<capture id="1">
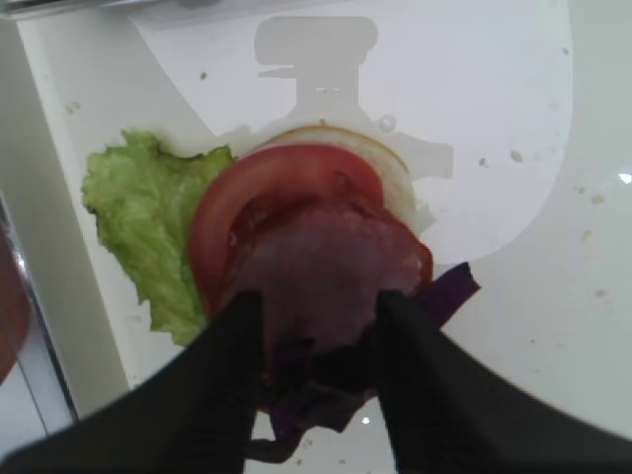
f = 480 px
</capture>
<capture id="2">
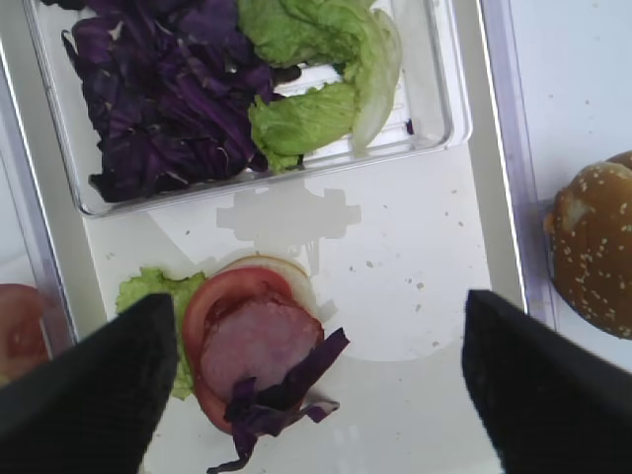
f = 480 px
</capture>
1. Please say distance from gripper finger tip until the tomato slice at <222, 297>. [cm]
Around 14.6 cm.
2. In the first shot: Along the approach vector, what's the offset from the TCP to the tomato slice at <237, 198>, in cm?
Around 3.0 cm.
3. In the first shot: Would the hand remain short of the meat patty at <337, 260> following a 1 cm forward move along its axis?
Yes.
